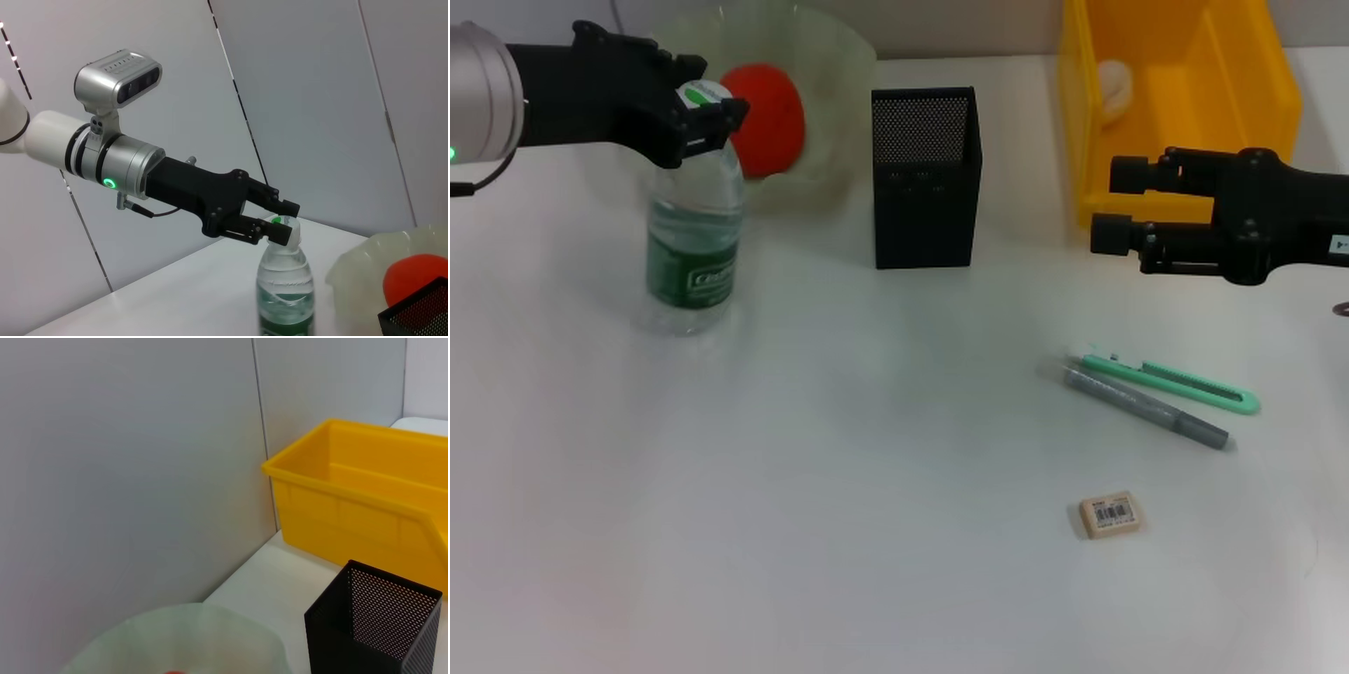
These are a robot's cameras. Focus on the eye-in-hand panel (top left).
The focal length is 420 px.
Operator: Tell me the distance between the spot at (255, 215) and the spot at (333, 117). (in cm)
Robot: 37.5cm
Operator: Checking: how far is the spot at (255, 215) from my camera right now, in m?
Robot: 1.003m
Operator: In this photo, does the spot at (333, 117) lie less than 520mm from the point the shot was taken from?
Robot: No
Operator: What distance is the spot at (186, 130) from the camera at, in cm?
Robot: 90.9cm
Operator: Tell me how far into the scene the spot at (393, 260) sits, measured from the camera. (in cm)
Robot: 56.8cm
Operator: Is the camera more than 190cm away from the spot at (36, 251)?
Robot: No
